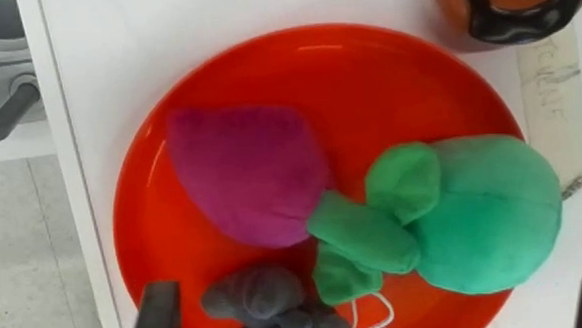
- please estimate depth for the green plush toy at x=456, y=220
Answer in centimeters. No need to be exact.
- roughly 28 centimeters
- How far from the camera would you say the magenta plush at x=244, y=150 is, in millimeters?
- roughly 285 millimeters
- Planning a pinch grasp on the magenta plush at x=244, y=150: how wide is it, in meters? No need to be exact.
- roughly 0.06 meters
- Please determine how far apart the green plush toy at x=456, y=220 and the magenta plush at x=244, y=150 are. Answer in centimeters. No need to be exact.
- roughly 9 centimeters
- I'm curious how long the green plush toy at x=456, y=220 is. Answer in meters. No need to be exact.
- roughly 0.10 meters
